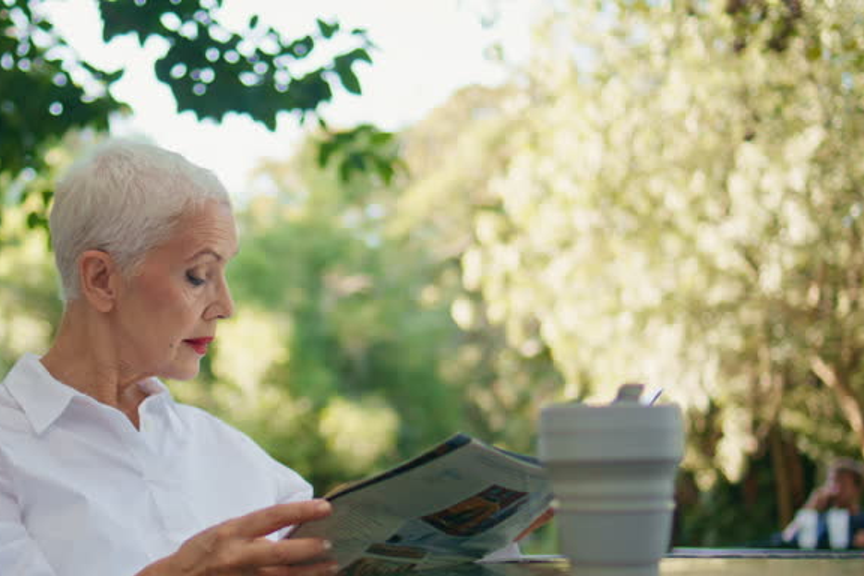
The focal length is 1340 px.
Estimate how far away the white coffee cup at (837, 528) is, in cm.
896.9
